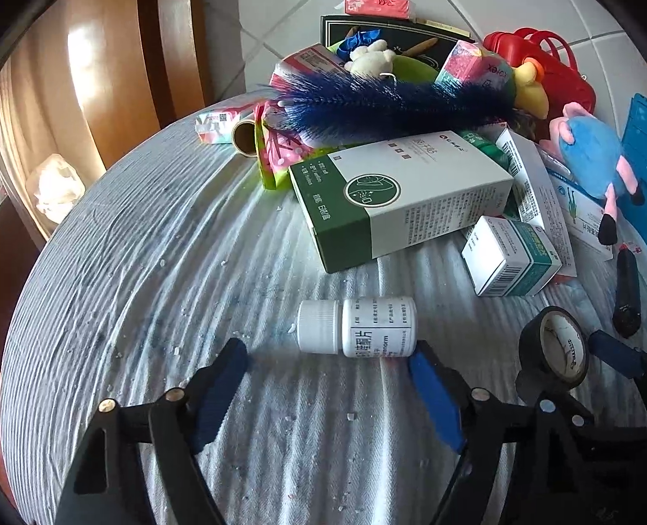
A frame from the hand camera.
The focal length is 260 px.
Prompt: If I'm looking through this camera, how far away is pixel (200,322)?
Response: 13.1 centimetres

Prompt: Guess how far pixel (301,138) is from the lens.
Response: 18.6 centimetres

Prompt: Tell me the distance from the camera to pixel (302,403).
Response: 10.5 centimetres

